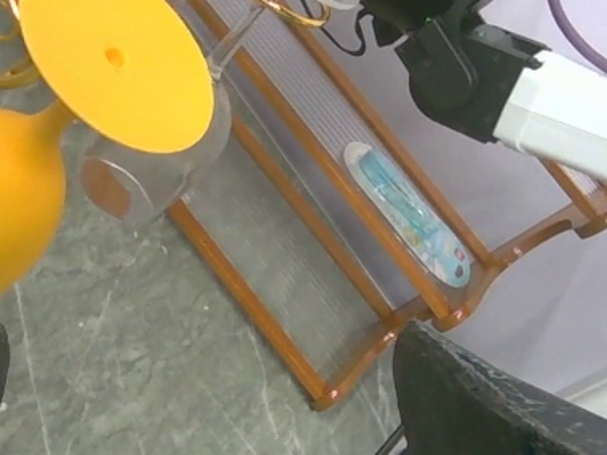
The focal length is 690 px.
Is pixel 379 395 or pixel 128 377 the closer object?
pixel 128 377

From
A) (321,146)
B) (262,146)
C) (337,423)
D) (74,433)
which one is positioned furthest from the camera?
(262,146)

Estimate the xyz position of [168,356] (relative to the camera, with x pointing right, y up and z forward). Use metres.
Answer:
(-0.116, -0.111, 0.580)

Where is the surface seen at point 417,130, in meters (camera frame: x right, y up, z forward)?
(0.127, 0.110, 0.807)

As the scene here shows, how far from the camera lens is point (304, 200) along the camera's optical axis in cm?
80.1

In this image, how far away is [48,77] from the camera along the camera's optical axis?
19.1 centimetres

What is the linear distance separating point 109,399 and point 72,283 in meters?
0.10

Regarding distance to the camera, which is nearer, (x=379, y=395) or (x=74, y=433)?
(x=74, y=433)

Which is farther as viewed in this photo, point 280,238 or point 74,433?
point 280,238

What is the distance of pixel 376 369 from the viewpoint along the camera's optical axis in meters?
0.76

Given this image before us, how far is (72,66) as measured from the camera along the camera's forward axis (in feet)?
0.66

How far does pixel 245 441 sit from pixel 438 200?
303 millimetres

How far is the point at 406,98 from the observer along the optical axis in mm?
811

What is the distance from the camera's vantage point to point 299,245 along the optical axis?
30.40 inches

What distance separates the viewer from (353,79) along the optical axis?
0.80 meters

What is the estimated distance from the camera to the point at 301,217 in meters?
0.80

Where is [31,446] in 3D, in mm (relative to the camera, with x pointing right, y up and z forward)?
(-190, -153, 459)

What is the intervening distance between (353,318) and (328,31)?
321 mm

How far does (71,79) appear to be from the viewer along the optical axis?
199 mm

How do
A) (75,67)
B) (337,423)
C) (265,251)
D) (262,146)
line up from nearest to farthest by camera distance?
(75,67), (337,423), (265,251), (262,146)

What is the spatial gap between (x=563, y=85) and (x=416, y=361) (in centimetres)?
34.4

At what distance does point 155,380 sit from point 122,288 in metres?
0.09

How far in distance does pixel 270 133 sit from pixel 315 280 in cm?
18.8
